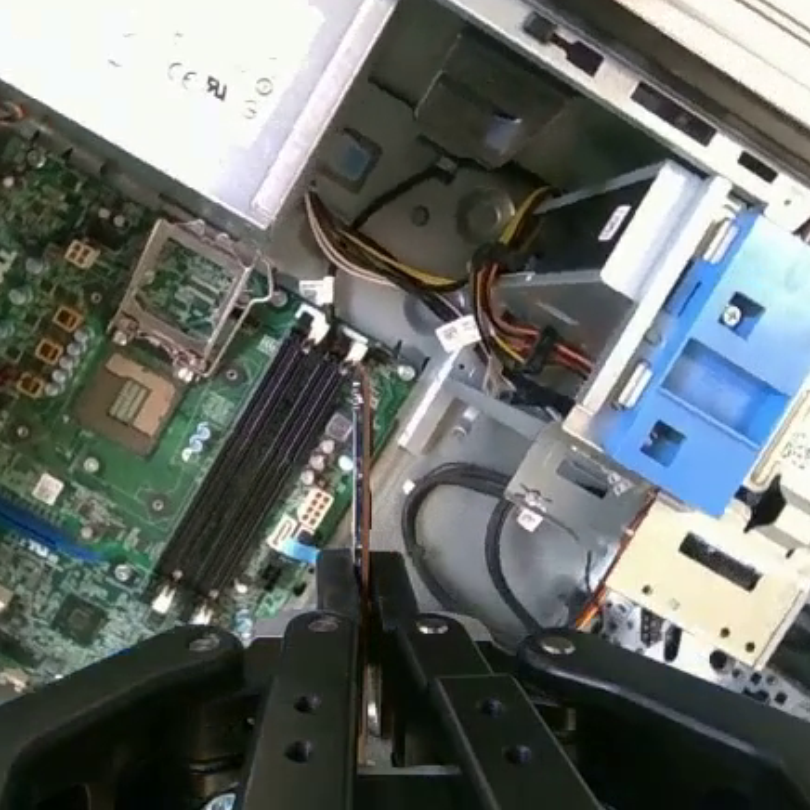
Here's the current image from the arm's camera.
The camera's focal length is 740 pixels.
For this image, determine the depth of the board. Roughly is fine. 342 mm
Need to know how long the blue drive bracket near (x=740, y=333) is before moving on. Roughly is fine. 81 mm
To pick up the blue drive bracket near (x=740, y=333), how wide is it across? Roughly is fine. 45 mm
